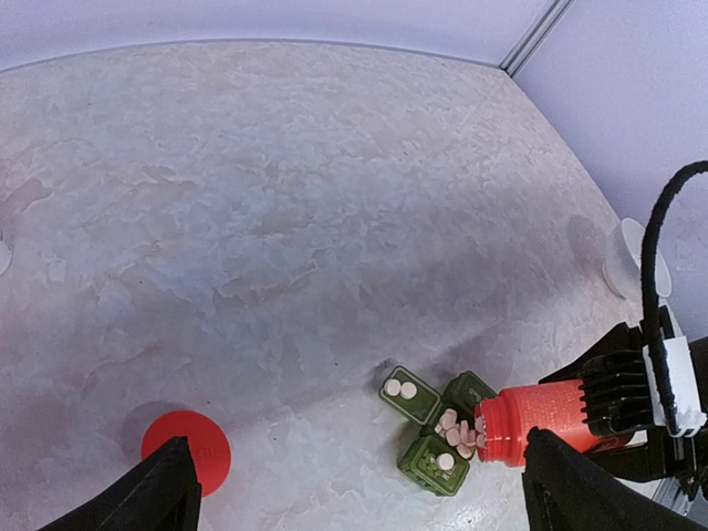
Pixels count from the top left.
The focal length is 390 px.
The spot at (597,439) lies at roughly 0.187 meters from the camera.
The spot at (573,329) has a depth from the camera of 0.378 meters.
The z-distance from the camera to the spot at (589,434) is 0.189 meters.
Along the camera's viewing axis, the spot at (483,243) is 0.384 meters out.
In this image, the depth of the spot at (509,333) is roughly 0.337 meters.
The depth at the spot at (103,71) is 0.312 meters.
